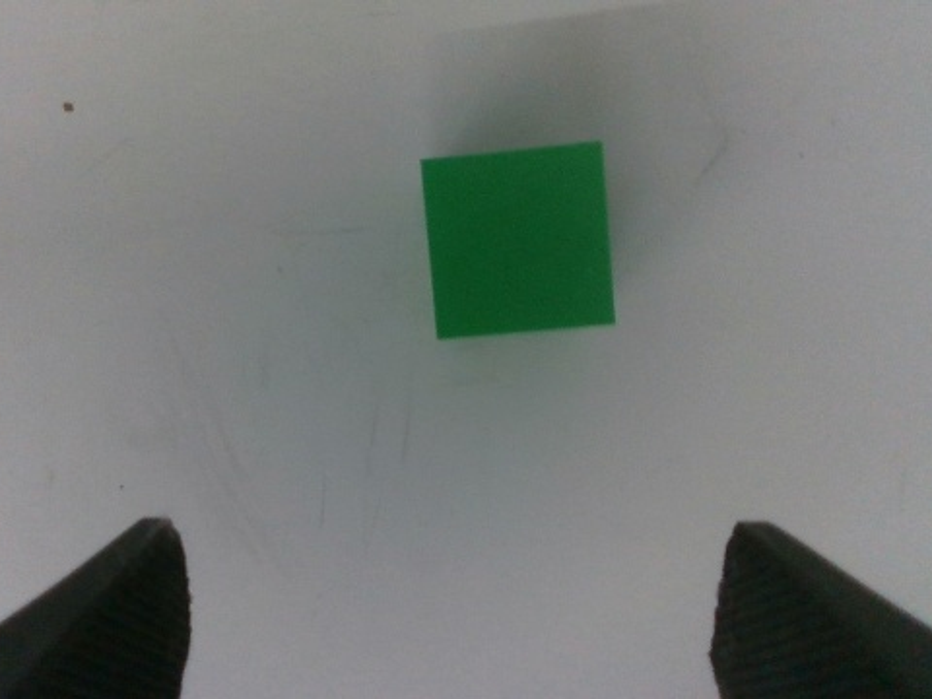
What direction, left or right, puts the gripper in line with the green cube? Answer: Right.
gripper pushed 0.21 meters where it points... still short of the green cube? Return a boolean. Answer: False
